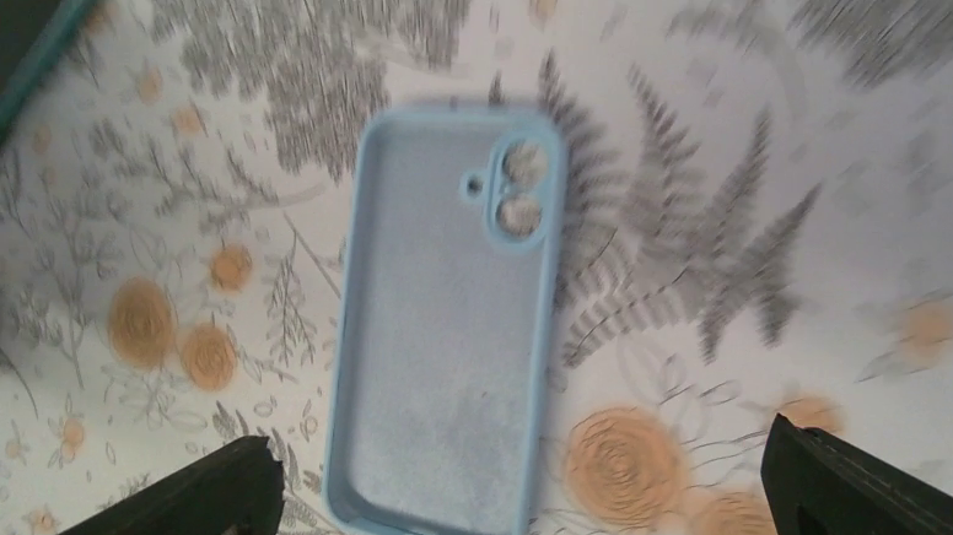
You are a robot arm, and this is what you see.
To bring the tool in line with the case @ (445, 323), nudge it left.
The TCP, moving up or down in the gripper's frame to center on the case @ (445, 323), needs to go 2.6cm down.
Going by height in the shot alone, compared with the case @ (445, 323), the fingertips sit lower.
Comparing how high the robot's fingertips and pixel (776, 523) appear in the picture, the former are higher.
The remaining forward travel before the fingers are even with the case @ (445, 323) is 9.3cm.
